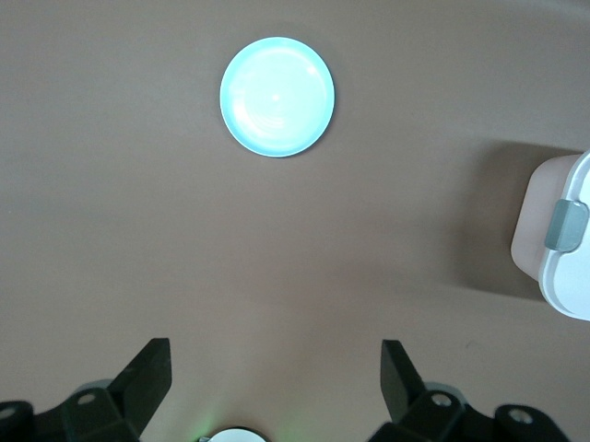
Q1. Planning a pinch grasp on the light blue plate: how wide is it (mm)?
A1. ~184 millimetres.

